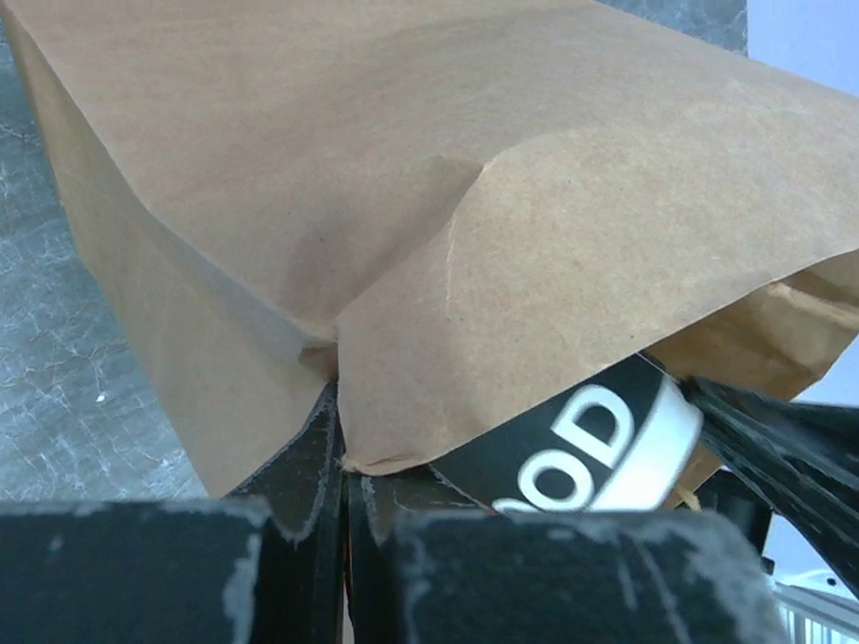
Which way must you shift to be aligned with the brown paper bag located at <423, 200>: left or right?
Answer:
Right, as far as I can tell.
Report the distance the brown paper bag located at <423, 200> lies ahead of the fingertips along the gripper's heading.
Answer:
About 17 mm along the axis.
